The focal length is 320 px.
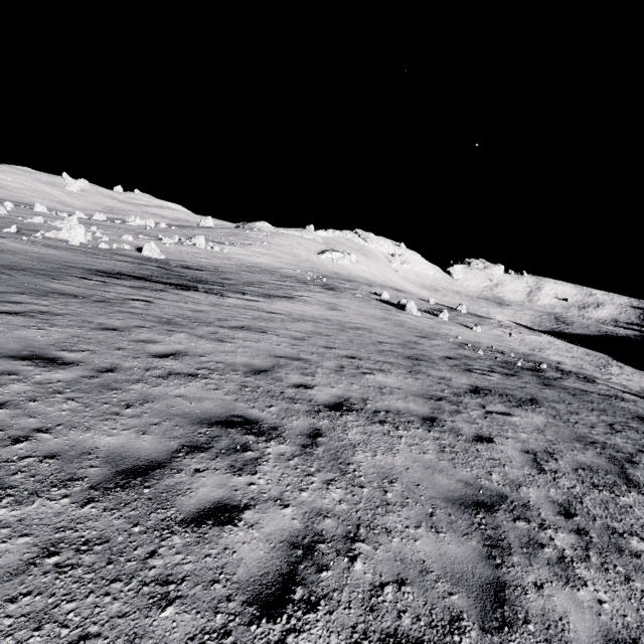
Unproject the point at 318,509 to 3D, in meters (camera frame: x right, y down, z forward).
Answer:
(-0.04, 2.28, 3.92)

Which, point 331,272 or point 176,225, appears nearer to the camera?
point 331,272

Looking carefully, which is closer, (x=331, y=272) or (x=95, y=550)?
(x=95, y=550)

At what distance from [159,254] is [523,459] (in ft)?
96.4

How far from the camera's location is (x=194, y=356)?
780 cm

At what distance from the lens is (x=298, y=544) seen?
3369 millimetres

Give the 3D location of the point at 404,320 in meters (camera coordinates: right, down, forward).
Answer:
(6.48, -0.12, 25.45)

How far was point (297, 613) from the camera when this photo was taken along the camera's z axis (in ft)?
8.92

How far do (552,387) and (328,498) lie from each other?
13.6m

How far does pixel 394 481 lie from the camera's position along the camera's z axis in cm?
482

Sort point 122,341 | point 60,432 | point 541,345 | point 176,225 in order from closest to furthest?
1. point 60,432
2. point 122,341
3. point 541,345
4. point 176,225

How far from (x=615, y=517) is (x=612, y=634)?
9.19 feet

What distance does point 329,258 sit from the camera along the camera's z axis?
69.6 m

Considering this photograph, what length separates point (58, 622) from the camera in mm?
2299

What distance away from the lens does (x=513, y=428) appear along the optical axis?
8016 mm

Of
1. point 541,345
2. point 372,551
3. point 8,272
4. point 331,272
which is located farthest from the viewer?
point 331,272

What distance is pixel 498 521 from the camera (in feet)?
14.6

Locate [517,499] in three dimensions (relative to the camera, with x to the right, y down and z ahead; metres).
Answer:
(3.09, 2.81, 5.09)

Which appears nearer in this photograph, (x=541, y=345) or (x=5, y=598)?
(x=5, y=598)

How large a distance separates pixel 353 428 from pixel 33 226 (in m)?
35.4

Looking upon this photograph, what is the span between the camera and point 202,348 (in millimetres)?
8477

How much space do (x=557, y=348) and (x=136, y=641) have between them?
41623 millimetres

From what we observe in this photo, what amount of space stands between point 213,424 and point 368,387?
4.39 metres
